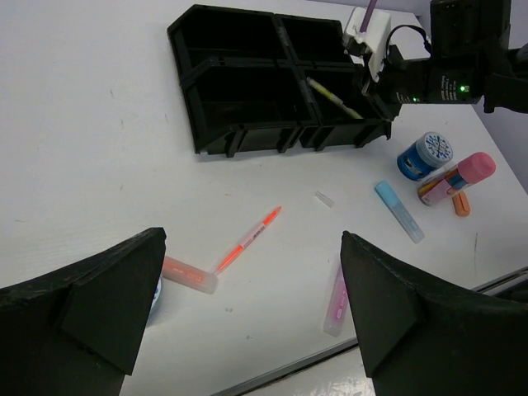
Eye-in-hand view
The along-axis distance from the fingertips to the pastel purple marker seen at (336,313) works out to 7.8 cm.
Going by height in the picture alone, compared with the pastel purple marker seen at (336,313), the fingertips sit higher.
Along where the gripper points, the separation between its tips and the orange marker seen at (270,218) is 20.0 cm.
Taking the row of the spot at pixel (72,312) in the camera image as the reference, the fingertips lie above it.
